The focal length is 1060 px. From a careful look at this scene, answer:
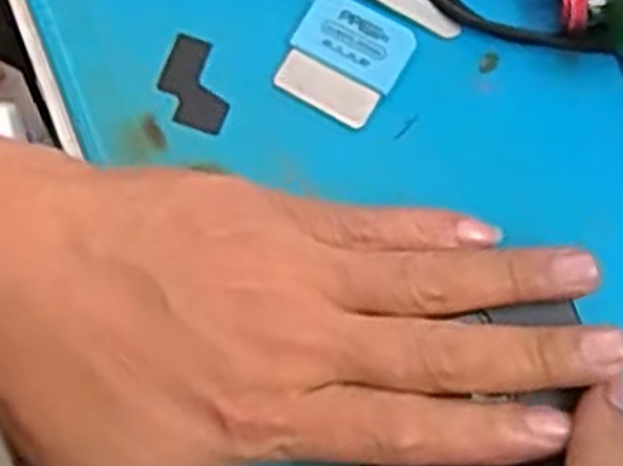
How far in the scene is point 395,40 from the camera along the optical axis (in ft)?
1.210

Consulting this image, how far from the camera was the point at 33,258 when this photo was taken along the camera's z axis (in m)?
0.298

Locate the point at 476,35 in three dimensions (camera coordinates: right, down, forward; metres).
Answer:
(0.059, -0.070, 0.370)

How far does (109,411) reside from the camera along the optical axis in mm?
302

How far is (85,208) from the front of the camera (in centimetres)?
30.7

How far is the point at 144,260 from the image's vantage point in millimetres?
304

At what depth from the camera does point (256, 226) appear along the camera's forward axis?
0.321 meters

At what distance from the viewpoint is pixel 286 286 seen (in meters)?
0.314

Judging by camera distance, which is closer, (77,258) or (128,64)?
(77,258)

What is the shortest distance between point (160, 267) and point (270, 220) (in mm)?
38

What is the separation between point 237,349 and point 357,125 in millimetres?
99

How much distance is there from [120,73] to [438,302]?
0.461 ft

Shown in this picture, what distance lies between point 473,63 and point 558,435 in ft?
0.435

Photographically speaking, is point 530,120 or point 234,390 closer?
point 234,390

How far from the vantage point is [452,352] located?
1.030ft

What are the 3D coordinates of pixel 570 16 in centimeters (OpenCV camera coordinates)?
(8.9, -7.5, 35.6)

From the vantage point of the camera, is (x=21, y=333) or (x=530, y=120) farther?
(x=530, y=120)

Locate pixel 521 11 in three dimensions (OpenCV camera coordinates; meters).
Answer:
(0.075, -0.079, 0.369)

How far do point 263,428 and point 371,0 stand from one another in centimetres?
15.7

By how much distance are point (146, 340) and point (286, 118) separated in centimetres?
10.4

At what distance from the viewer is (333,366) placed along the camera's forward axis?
31.2 centimetres
